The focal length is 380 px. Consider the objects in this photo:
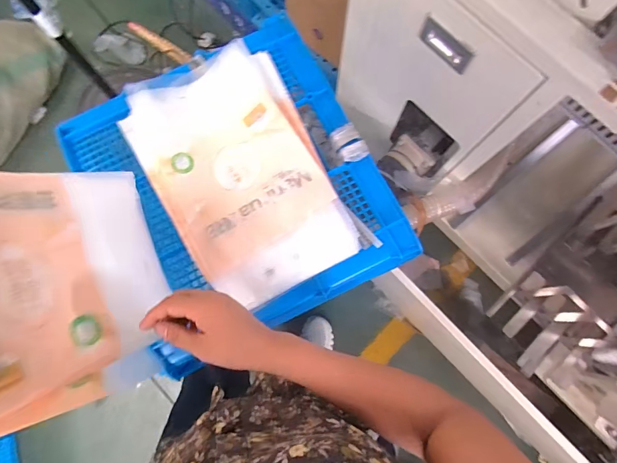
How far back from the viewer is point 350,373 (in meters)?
0.395

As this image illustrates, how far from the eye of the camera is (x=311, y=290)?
64.7 centimetres

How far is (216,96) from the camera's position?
0.674 m

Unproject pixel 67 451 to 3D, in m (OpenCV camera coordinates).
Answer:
(-0.803, 0.736, 1.269)

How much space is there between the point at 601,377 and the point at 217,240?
103.3cm

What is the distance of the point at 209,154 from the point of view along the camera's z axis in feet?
2.149

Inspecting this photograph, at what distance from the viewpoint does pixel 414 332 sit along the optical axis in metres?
1.338

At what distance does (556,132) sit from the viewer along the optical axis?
3.881 ft

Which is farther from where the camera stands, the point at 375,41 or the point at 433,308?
the point at 433,308

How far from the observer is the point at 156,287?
559mm

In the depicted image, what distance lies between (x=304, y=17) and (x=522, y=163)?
0.835 metres

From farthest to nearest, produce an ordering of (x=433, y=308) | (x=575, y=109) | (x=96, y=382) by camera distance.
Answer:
(x=433, y=308) > (x=575, y=109) > (x=96, y=382)

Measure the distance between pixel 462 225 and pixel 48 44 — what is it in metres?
1.645

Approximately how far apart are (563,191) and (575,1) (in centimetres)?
83.9

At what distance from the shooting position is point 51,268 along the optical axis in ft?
1.421

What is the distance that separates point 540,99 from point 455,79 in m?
0.176

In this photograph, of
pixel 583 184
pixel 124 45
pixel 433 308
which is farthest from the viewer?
pixel 124 45

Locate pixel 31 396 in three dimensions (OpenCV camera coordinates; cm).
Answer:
(-27.0, 16.0, 37.0)

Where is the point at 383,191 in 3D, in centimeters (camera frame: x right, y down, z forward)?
(13.6, -7.2, 68.5)

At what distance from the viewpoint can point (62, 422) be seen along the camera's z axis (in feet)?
4.190

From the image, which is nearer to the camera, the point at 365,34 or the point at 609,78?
the point at 609,78

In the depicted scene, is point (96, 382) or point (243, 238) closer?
point (96, 382)

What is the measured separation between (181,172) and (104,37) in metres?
1.299
